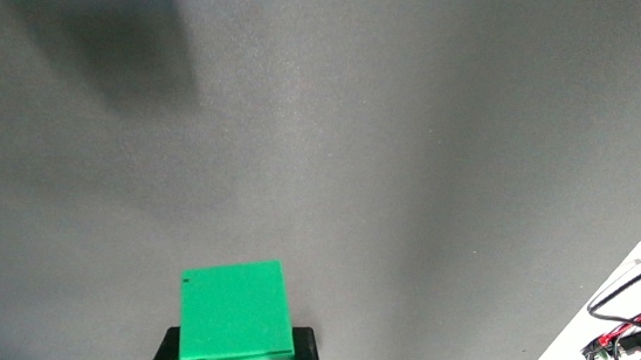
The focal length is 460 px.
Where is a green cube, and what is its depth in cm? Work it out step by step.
Pixel: (235, 331)
Edges: (179, 339), (290, 332)
Span in the image = sqrt((290 - 179)^2 + (339 - 332)^2) = 111 px
True span ≈ 3.3 cm
Distance = focal length * true span / span in the image = 460 * 3.3 / 111 = 13.7 cm
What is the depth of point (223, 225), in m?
0.264
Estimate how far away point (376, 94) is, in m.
0.213
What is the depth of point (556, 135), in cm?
25.7
